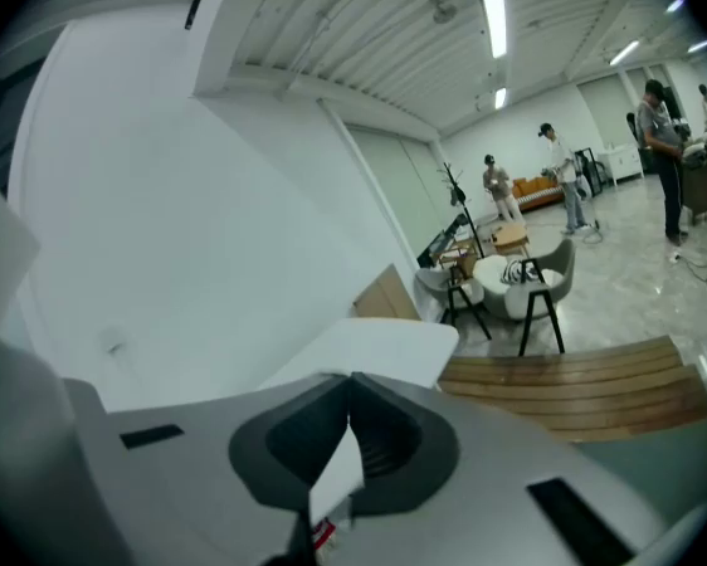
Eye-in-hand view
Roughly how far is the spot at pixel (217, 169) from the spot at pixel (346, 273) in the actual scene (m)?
0.970

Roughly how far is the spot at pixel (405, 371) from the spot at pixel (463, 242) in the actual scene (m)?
2.337

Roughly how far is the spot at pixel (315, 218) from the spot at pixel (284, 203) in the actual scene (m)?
0.210

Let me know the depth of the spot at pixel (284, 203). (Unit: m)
1.020

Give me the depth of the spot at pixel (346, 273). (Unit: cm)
123.6

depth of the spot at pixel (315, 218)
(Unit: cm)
114.6

